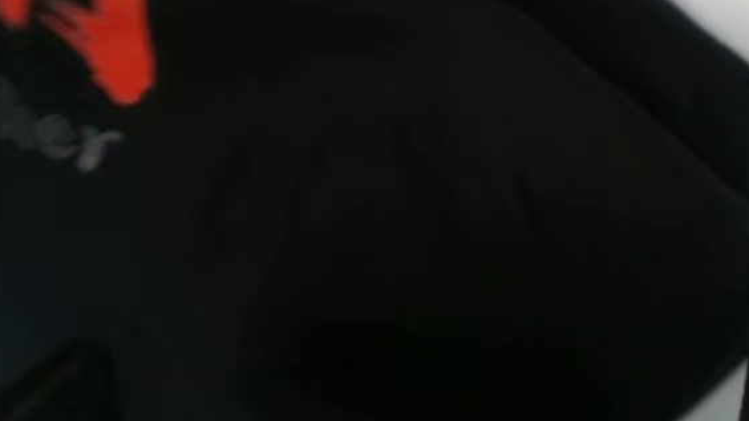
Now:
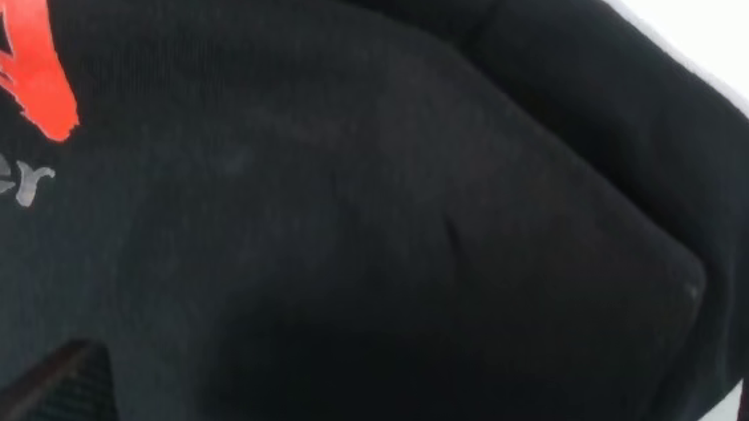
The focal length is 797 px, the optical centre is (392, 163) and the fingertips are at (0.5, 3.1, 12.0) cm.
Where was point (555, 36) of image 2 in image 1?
[599, 12]
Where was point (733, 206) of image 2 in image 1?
out of view
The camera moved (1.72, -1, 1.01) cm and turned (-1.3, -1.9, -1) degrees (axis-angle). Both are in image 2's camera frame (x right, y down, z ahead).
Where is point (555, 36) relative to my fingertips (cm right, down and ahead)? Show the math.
In image 1: (599, 12)
Lens distortion: small
Without the rotation = (599, 12) rotated by (1.3, 1.9, 1) degrees = (631, -4)
Shift in x = 631 − 555 = 76 px
Pixels from centre = 631 − 392 = 239 px
Depth = (focal length × move right − pixels from centre × move ahead) ÷ shift = (797 × 1.72 − 239 × 1.01) ÷ 76 = (1370.84 − 241.39) ÷ 76 = 1129.45 ÷ 76 = 14.9 cm
Right of the camera = (x − centre x) × depth ÷ focal length = (555 − 392) × 14.9 ÷ 797 = 3.0 cm
Down from the camera = (y − centre y) × depth ÷ focal length = (36 − 163) × 14.9 ÷ 797 = -2.4 cm
Offset = (right, down, depth) − fingertips = (3.0, -2.4, 14.9) − (0.5, 3.1, 12.0) = (2.5, -5.5, 2.9) cm
If I closed now, would that point be between the fingertips? no
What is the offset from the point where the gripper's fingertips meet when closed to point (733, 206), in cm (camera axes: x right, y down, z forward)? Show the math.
In image 1: out of view, so can't triangulate
Depth by eye ≈ 14.9 cm
Right of the camera = (x − centre x) × depth ÷ focal length = (733 − 392) × 14.9 ÷ 797 = 6.4 cm
Down from the camera = (y − centre y) × depth ÷ focal length = (206 − 163) × 14.9 ÷ 797 = 0.8 cm
Offset = (right, down, depth) − fingertips = (6.4, 0.8, 14.9) − (0.5, 3.1, 12.0) = (5.9, -2.3, 2.9) cm
If I closed now, would that point be between the fingertips? no
